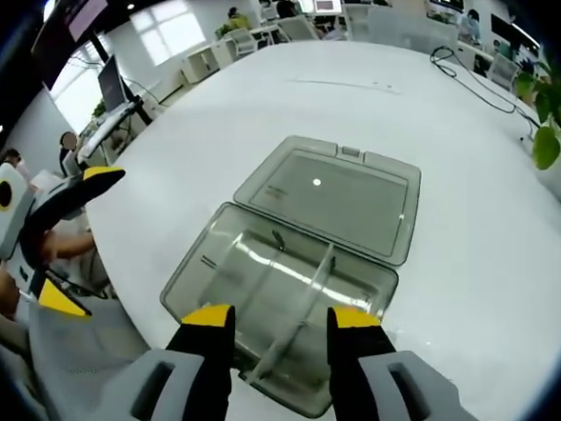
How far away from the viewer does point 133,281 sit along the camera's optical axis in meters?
0.220

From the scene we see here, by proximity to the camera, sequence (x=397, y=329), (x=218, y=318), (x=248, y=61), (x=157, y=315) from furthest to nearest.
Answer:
1. (x=248, y=61)
2. (x=157, y=315)
3. (x=397, y=329)
4. (x=218, y=318)

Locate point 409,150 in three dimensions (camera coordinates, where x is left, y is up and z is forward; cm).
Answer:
(-17.6, 8.5, 22.7)

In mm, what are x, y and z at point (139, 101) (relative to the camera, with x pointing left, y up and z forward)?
(615, 484, 623)

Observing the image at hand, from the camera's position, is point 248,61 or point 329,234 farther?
point 248,61

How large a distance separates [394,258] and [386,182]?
85 mm

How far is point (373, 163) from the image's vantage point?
0.637 feet

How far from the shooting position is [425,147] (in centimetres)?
22.3

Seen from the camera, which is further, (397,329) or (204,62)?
(204,62)

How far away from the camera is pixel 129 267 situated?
23.7 centimetres

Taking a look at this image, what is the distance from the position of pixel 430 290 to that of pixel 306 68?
23.68 inches

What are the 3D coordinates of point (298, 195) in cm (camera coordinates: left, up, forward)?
(-1.8, 1.4, 19.4)

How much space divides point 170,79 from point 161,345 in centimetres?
522.9

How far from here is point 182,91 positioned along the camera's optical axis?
3502 mm

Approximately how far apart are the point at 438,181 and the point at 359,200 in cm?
12.5

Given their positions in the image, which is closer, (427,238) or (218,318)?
(218,318)

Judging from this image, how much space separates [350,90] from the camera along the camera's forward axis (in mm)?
346

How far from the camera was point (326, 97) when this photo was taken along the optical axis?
34.5cm

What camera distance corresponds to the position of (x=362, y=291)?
154mm

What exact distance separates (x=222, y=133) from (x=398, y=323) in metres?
0.393

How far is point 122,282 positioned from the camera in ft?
0.737

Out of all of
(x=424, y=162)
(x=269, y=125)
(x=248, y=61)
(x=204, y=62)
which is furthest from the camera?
(x=204, y=62)

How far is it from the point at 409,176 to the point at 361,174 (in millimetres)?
52
